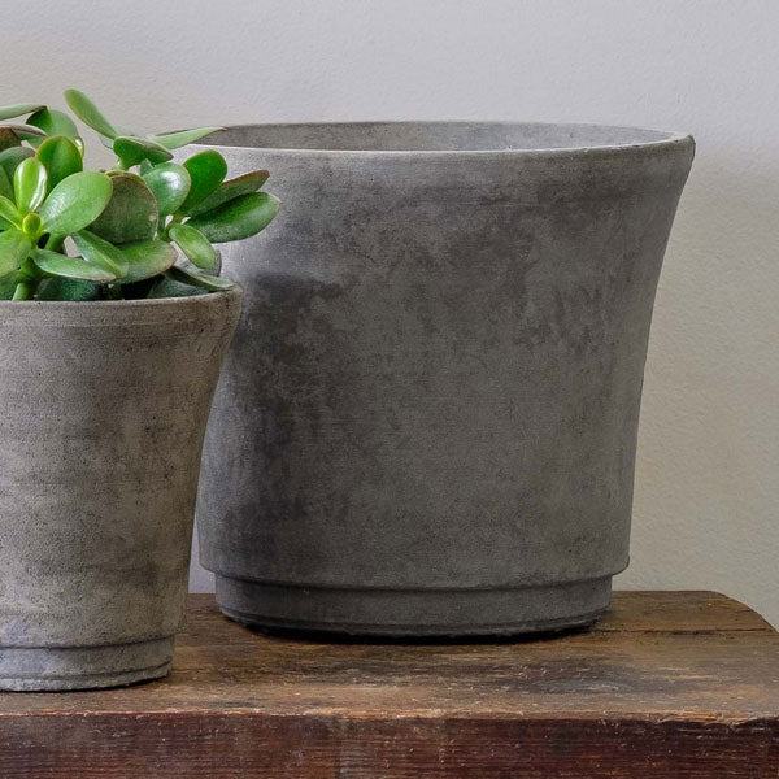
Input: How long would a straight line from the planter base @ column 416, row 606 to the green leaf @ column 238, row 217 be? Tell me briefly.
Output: I'd say 0.227 m.
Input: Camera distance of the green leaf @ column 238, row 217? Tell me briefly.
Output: 1.049 m, roughly.
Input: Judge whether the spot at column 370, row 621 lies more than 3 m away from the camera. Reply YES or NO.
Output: NO
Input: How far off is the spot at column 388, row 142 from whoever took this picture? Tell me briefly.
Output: It's roughly 1.256 m from the lens.
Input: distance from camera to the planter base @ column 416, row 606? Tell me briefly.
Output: The planter base @ column 416, row 606 sits about 1.128 m away.
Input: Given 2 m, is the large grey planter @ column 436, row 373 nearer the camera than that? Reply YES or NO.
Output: YES
